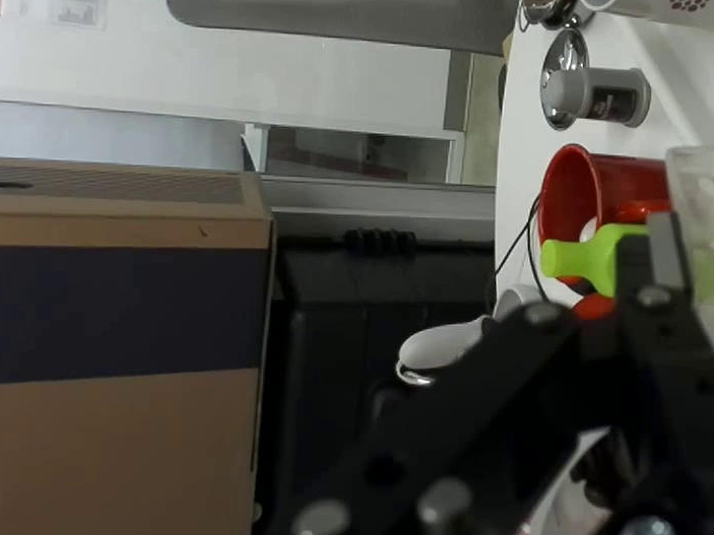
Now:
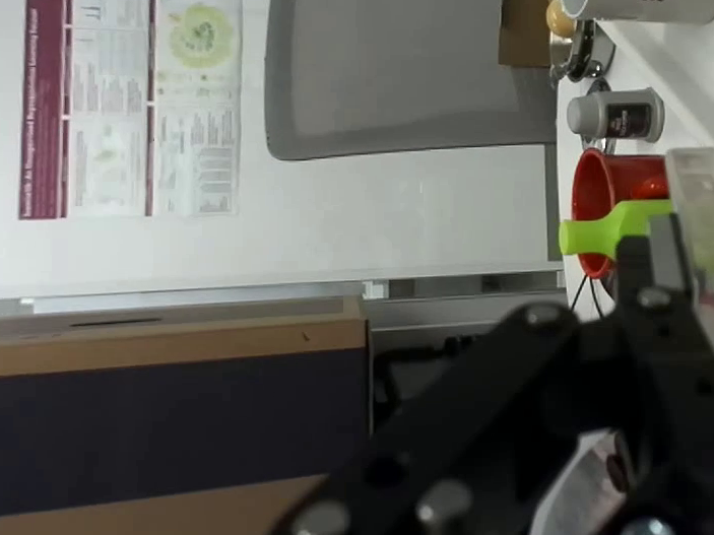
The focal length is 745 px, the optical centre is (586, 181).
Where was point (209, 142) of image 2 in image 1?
out of view
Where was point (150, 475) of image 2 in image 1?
[13, 363]
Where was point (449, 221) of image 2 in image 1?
[345, 75]
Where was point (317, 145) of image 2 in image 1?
[225, 15]
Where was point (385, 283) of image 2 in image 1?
[266, 128]
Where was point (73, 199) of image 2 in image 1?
out of view
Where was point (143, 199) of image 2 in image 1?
out of view
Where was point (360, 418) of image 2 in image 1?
[254, 320]
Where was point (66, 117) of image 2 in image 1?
out of view
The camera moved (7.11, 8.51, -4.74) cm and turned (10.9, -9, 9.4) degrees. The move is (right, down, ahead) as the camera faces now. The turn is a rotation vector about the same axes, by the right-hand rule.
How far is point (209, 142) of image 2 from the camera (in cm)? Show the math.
Match in image 1: out of view, so can't triangulate
Estimated depth ≈ 217.7 cm
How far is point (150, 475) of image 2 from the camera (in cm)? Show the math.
Match in image 1: (13, 363)
Lens distortion: small
With the camera's turn undone = (13, 363) rotated by (-10.9, 9, -9.4) degrees = (192, 577)
Shift in y = 577 - 475 = 102 px
Pixels from centre = 577 - 181 = 396 px
Depth = (focal length × move down - pixels from centre × move ahead) / shift = (745 × 8.51 - 396 × (-4.74)) / 102 = (6339.95 - (-1877.04)) / 102 = 8216.99 / 102 = 80.6 cm
